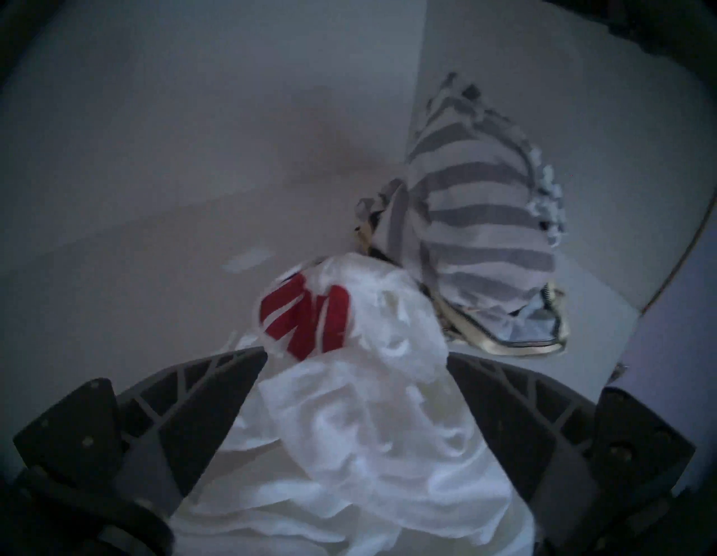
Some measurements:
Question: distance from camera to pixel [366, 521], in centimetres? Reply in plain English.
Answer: Pixel [366, 521] is at a depth of 14.5 cm.

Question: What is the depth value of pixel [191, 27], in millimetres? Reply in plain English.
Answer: Pixel [191, 27] sits 265 mm from the camera.

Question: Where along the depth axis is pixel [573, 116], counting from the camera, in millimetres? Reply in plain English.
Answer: Measured from the camera, pixel [573, 116] is 305 mm away.

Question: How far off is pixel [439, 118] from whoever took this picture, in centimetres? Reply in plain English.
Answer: Along the camera's viewing axis, pixel [439, 118] is 19.2 cm out.

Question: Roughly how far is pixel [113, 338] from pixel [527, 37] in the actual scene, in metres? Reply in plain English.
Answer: As the crow flies, pixel [113, 338] to pixel [527, 37] is 0.625 m.

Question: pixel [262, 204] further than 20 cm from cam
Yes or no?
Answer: Yes

